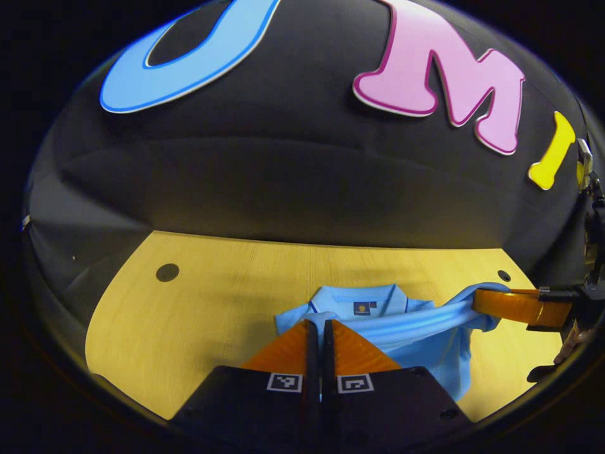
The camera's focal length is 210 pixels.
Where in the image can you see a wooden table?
(205, 302)

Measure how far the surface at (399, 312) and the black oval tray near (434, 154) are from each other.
I don't see any black oval tray in this image.

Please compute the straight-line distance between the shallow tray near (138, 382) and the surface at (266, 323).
I'd need a view that shows the shallow tray, and this one doesn't.

